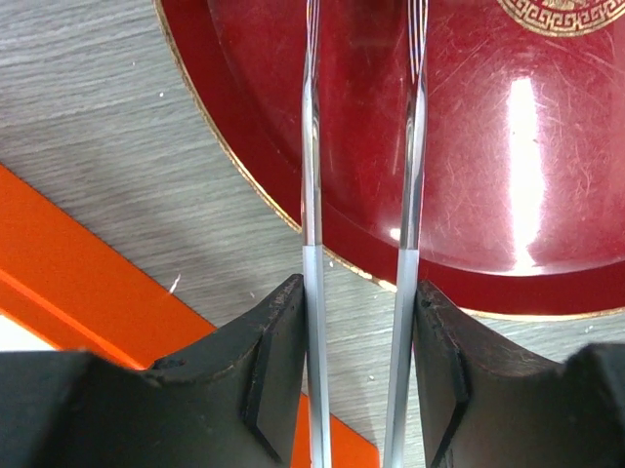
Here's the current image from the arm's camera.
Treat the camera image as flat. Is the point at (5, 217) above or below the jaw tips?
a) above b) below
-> a
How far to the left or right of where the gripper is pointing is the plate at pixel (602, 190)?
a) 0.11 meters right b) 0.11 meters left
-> a
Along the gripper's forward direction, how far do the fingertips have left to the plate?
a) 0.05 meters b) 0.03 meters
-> a
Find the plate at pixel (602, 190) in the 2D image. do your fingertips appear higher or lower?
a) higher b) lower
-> b
